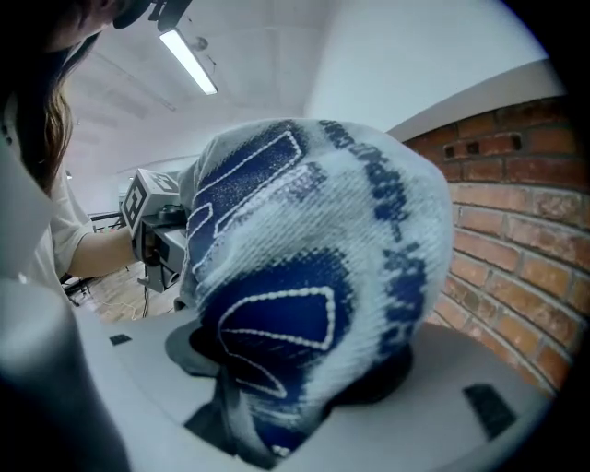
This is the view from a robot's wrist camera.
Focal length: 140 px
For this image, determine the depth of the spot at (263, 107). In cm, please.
206.3 cm.
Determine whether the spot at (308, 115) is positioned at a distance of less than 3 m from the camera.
Yes.
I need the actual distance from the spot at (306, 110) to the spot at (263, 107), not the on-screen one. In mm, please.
957 mm.
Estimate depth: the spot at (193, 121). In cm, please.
202.6 cm.
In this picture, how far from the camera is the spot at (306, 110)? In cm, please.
173.2 cm.
